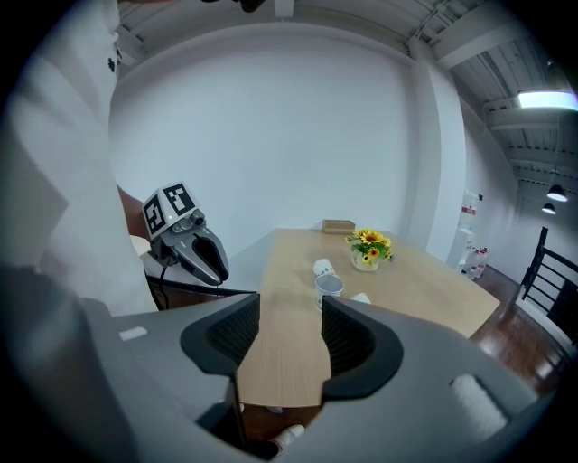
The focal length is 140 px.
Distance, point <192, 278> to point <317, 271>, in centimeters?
141.7 centimetres
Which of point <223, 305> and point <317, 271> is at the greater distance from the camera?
Point <317, 271>
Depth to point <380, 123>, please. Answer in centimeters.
85.1 centimetres
